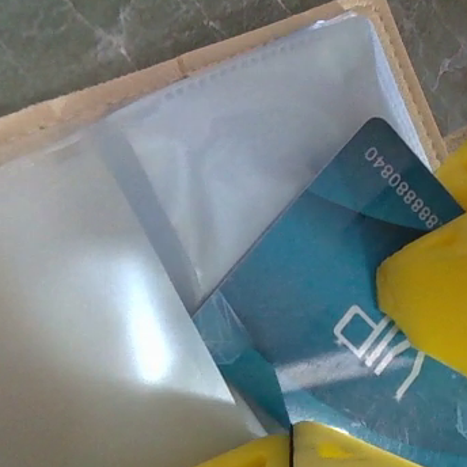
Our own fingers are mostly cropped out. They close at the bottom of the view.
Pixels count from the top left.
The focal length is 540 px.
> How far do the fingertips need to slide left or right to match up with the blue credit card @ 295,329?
0.1 cm to the left
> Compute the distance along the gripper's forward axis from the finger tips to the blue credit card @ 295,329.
approx. 1.1 cm
